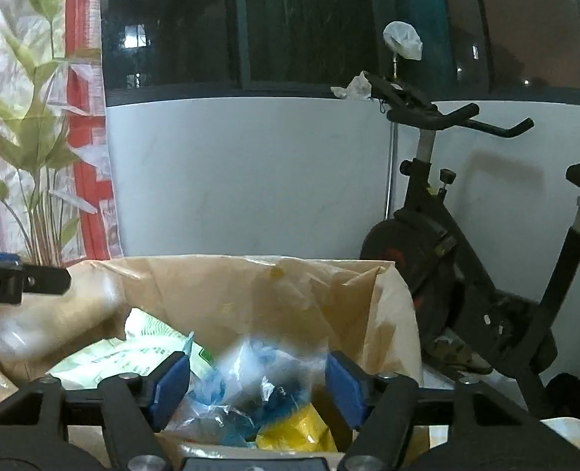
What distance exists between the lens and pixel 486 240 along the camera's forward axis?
1225mm

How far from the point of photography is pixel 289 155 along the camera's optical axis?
4.368 feet

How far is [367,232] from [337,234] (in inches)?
6.17

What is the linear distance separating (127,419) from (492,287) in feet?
3.42

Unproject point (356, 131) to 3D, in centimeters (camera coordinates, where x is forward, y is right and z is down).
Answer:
(147.0, 27.6, -42.9)

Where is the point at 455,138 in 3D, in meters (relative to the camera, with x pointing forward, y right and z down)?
(1.294, 0.639, -0.380)

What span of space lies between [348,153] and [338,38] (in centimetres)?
56.7

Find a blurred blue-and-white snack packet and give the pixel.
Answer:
(254, 377)

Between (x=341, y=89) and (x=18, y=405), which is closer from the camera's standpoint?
(x=18, y=405)

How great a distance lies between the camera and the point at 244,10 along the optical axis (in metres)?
1.27

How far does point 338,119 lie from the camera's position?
142.3cm

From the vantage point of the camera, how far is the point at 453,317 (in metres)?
1.14

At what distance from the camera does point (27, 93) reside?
1.789ft

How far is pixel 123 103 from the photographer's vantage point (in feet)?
3.37

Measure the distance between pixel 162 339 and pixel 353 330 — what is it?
5.95 inches

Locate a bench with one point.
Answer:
[566, 429]

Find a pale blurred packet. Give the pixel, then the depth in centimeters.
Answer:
(11, 342), 21.5 centimeters

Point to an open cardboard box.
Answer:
(383, 307)

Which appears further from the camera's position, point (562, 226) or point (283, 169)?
point (283, 169)

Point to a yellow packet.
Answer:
[299, 431]

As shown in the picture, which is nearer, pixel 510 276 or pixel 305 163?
pixel 510 276

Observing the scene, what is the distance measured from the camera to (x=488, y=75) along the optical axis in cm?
122.0
